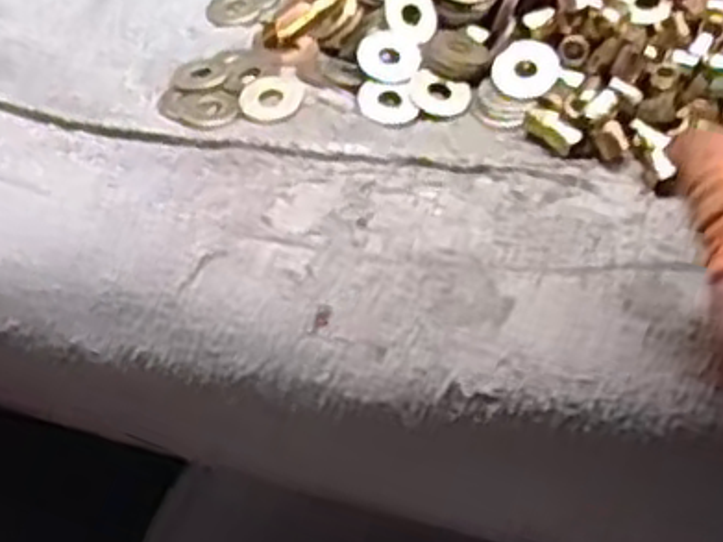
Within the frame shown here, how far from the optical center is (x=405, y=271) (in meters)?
0.362

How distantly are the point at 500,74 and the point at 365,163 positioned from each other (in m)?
0.060

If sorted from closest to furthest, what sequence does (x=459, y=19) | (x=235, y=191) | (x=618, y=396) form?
1. (x=618, y=396)
2. (x=235, y=191)
3. (x=459, y=19)

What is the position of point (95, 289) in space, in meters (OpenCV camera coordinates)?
(-0.080, 0.006, 0.362)

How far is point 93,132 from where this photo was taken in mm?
411

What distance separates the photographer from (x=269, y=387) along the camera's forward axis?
0.354 metres

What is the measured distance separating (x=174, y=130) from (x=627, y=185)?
0.151 meters

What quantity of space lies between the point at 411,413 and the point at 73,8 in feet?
0.740

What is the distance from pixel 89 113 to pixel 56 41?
4.9 centimetres

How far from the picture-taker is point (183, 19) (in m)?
0.463

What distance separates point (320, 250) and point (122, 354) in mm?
67

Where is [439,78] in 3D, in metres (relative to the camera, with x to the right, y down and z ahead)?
(0.027, -0.067, 0.423)

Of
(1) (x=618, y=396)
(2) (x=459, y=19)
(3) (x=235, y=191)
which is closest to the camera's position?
(1) (x=618, y=396)

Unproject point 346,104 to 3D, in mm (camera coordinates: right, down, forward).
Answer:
(-5, -56, 414)

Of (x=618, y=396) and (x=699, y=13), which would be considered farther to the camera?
(x=699, y=13)

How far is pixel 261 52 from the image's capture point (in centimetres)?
44.4

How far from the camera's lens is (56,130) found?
41.2cm

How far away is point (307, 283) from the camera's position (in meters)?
0.359

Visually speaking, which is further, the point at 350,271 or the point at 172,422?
the point at 172,422

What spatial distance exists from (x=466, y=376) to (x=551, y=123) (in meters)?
0.104

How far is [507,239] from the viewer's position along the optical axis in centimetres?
37.0

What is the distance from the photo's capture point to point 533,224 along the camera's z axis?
1.229 ft

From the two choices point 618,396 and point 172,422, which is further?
point 172,422
